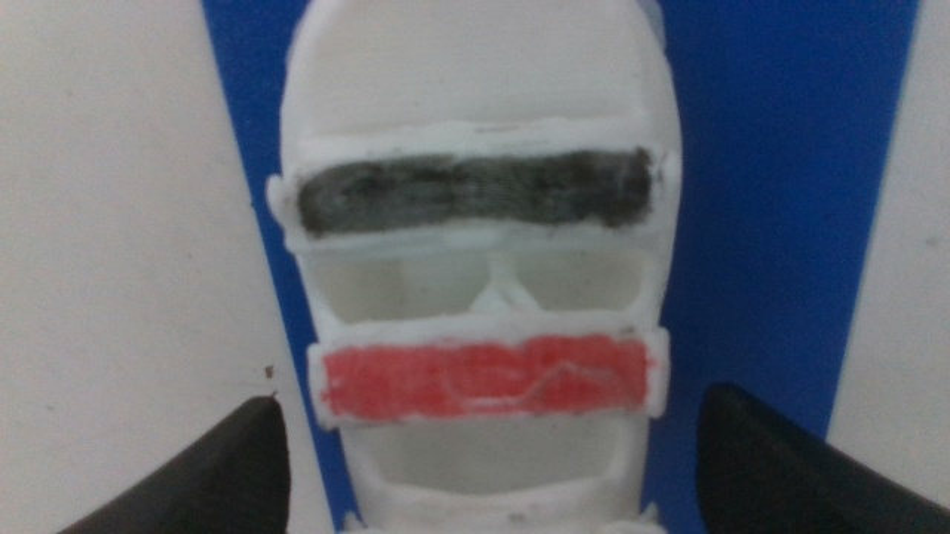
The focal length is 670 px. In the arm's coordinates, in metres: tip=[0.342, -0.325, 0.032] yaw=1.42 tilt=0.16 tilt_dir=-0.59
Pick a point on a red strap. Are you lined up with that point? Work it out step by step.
Red strap: at (490, 401)
Where the gripper would land: (505, 359)
Offset right in the picture ≈ 0.000 m
Offset up in the picture ≈ 0.023 m (measured in the arm's xy plane; from this camera angle, the point appears below the landing spot)
Picture right, in the arm's axes = (cos(yaw), sin(yaw)) = (cos(1.42), sin(1.42)) = (0.150, 0.989)
Picture up, in the arm's axes = (-sin(yaw), cos(yaw)) = (-0.989, 0.150)
Move = offset right · picture right + offset up · picture up = 0.000 · (0.150, 0.989) + 0.023 · (-0.989, 0.150) = (-0.023, 0.003) m
Target = tip + move = (0.342, -0.325) + (-0.023, 0.003) = (0.319, -0.322) m
Distance to move = √((-0.023)² + 0.003²) = 0.023 m
Lined up (within 0.02 m)? 0.023 ≥ 0.02, so no
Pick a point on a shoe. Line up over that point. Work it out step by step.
Shoe: at (475, 193)
Where the gripper would land: (505, 359)
Offset right in the picture ≈ -0.003 m
Offset up in the picture ≈ 0.050 m
Picture right, in the arm's axes = (cos(yaw), sin(yaw)) = (cos(1.42), sin(1.42)) = (0.150, 0.989)
Picture up, in the arm's axes = (-sin(yaw), cos(yaw)) = (-0.989, 0.150)
Move = offset right · picture right + offset up · picture up = -0.003 · (0.150, 0.989) + 0.050 · (-0.989, 0.150) = (-0.050, 0.005) m
Target = tip + move = (0.342, -0.325) + (-0.050, 0.005) = (0.292, -0.320) m
Distance to move = √((-0.050)² + 0.005²) = 0.050 m
Lined up already (within 0.02 m)? 0.050 ≥ 0.02, so no
